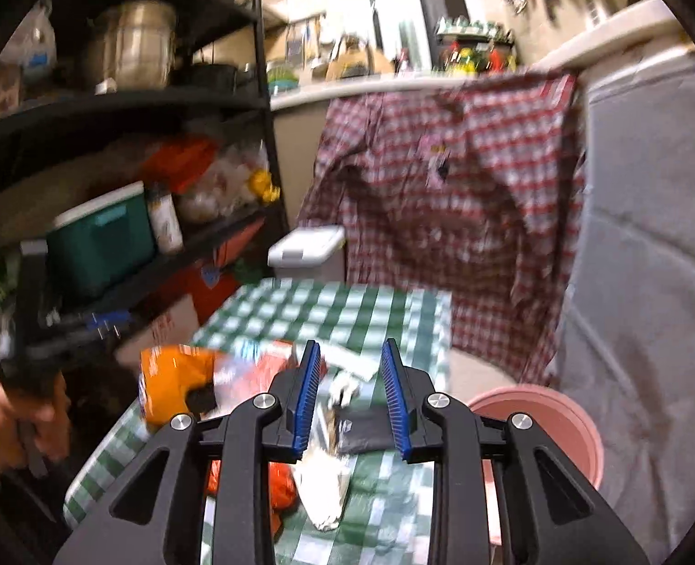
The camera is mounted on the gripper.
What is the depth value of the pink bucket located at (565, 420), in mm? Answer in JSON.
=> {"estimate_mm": 290}
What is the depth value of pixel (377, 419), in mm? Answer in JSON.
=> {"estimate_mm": 311}
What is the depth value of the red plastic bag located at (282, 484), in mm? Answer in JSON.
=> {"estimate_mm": 202}
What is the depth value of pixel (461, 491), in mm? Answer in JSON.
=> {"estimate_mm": 44}
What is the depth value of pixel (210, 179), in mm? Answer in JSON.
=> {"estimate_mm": 716}
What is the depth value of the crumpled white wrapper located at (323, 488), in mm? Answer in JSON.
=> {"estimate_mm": 211}
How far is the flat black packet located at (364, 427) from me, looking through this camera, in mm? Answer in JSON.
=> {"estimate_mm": 300}
